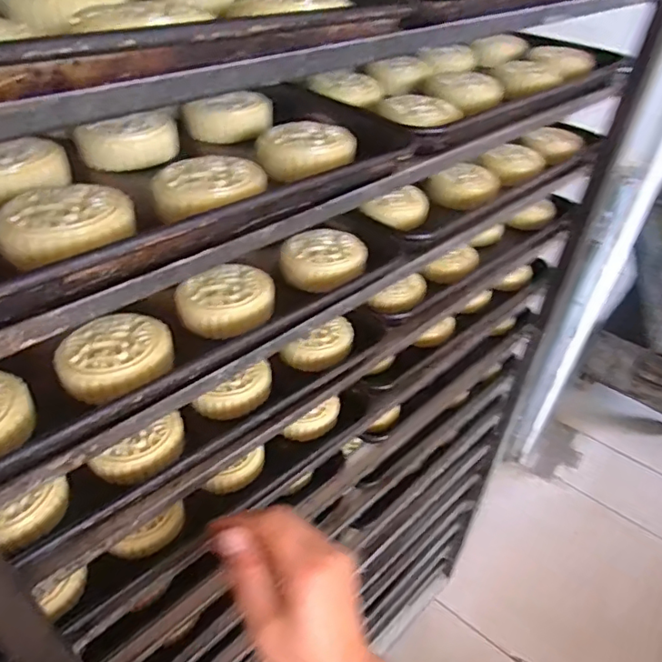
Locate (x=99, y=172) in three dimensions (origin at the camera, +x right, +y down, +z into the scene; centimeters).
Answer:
(-17.3, -11.9, 39.5)

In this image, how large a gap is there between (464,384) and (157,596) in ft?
1.542

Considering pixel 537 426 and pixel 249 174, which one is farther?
pixel 537 426

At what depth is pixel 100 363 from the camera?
0.340 metres

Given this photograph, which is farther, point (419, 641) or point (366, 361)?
point (419, 641)

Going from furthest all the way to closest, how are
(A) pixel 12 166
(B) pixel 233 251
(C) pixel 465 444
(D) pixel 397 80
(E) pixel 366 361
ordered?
(C) pixel 465 444 > (D) pixel 397 80 > (E) pixel 366 361 > (A) pixel 12 166 > (B) pixel 233 251

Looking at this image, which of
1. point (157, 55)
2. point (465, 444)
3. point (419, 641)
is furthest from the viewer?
point (419, 641)

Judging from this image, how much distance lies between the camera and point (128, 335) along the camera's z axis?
0.360 meters

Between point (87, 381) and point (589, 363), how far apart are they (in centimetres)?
188.0

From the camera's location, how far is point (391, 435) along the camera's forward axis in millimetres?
680

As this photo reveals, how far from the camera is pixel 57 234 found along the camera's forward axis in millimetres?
282

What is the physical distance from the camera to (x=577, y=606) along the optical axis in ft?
4.672

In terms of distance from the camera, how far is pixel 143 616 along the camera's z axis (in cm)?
49.0

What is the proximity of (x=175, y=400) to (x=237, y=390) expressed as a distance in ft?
0.373

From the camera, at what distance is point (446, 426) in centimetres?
79.4

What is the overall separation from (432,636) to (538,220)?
3.804ft

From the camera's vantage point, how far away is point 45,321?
25.0 cm

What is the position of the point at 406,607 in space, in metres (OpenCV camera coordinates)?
(0.176, 0.649, 1.238)

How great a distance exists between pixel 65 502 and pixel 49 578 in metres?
0.052

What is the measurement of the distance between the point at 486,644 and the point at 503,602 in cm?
12.9

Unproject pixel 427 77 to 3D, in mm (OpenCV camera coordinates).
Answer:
(101, -265, 552)

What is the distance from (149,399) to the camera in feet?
1.098

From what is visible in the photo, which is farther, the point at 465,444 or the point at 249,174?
the point at 465,444
